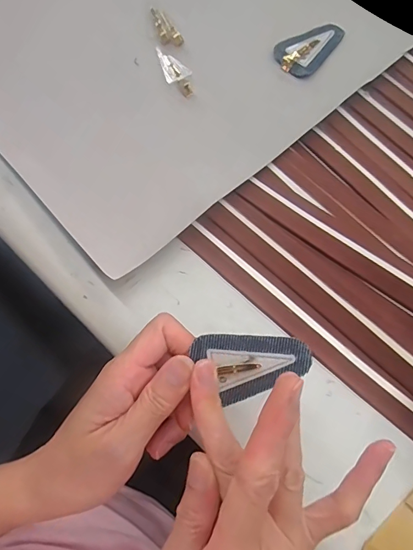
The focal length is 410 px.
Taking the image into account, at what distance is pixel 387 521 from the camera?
0.263 metres

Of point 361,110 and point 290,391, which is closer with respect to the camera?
point 290,391

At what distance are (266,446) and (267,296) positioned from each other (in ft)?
0.470

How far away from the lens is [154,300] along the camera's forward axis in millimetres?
309

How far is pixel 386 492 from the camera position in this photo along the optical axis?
0.269 meters

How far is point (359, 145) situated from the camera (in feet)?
1.117

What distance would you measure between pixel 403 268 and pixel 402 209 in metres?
0.054

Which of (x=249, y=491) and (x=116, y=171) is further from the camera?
(x=116, y=171)

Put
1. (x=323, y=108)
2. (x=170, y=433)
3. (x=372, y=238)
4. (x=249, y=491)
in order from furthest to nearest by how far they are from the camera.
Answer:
(x=323, y=108)
(x=372, y=238)
(x=170, y=433)
(x=249, y=491)

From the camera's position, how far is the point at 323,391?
0.289 metres

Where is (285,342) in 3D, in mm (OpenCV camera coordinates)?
(45, 38, 232)

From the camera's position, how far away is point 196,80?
1.168 feet

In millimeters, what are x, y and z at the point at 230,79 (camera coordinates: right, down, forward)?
(21, -171, 357)

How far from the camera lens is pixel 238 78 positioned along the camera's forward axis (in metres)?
0.356

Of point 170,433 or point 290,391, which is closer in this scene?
point 290,391

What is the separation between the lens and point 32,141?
346 mm

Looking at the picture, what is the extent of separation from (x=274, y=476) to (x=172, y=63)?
0.335m

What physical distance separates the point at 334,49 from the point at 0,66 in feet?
0.973

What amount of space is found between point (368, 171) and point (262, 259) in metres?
0.117

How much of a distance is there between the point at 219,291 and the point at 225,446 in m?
0.127

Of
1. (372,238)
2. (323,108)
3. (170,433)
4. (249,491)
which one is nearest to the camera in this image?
(249,491)

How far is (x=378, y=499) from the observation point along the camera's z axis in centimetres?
26.8

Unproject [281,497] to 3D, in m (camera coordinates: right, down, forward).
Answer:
(0.036, 0.108, 0.199)
